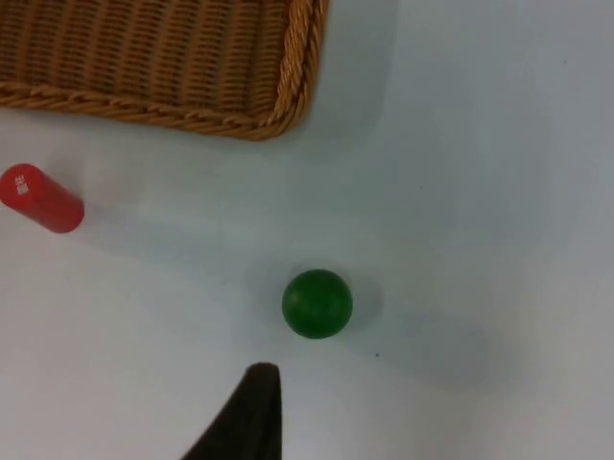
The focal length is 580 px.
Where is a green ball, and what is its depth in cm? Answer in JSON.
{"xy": [318, 305], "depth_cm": 35.0}
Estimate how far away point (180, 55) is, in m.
0.43
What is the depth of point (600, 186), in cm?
40.3
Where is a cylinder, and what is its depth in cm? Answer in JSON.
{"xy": [41, 198], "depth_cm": 35.8}
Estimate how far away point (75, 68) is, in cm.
42.8
